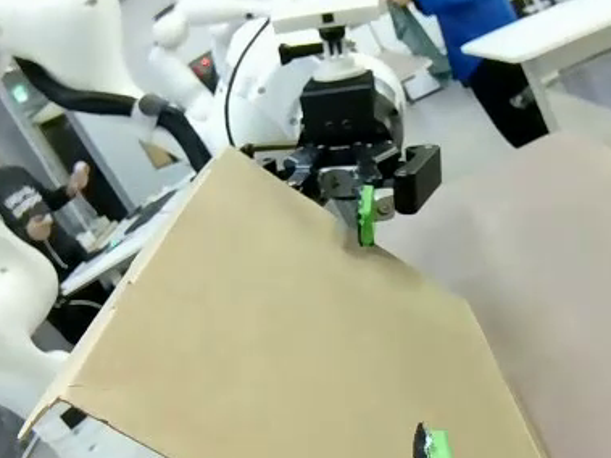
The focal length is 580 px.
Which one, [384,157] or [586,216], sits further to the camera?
[586,216]

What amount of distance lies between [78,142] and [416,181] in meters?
5.515

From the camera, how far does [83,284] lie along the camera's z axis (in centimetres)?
213.1

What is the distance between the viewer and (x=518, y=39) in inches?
60.15

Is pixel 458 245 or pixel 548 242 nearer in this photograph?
pixel 548 242

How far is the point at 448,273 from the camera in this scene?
0.601 meters

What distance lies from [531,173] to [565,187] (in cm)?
9.2

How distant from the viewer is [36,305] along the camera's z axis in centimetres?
68.8

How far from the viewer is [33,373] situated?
2.009ft

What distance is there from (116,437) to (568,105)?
3.362m

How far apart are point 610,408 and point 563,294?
0.149 meters

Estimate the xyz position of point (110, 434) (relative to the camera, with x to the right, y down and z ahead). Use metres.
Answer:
(-0.256, 0.259, 0.700)

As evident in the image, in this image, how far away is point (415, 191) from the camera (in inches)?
14.39

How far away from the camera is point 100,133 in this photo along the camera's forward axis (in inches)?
208.33

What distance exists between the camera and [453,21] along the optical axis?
6.151 feet

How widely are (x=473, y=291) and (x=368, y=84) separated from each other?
0.240m

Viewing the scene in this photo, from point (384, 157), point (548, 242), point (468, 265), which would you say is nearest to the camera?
point (384, 157)

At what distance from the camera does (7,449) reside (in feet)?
9.612

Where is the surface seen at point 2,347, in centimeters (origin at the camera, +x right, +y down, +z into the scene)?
(-33.7, 12.2, 58.2)

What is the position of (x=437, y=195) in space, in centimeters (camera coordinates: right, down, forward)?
(18.5, -4.8, 81.2)

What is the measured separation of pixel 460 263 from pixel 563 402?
261mm

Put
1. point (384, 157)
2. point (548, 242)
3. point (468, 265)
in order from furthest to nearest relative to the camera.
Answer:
point (468, 265)
point (548, 242)
point (384, 157)

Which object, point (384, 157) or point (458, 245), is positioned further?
point (458, 245)
